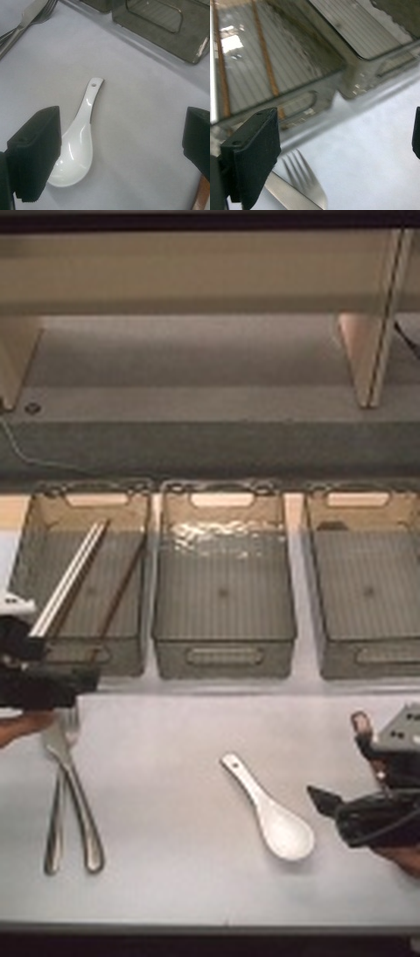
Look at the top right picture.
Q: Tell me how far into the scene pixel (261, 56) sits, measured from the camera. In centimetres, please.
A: 26.8 cm
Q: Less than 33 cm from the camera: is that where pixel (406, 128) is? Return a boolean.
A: True
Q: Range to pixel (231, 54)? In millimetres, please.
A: 265 mm
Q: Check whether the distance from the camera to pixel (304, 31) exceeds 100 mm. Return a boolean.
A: True
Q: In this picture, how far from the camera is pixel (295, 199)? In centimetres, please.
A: 17.4 cm
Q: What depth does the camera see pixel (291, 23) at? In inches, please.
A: 11.4 in
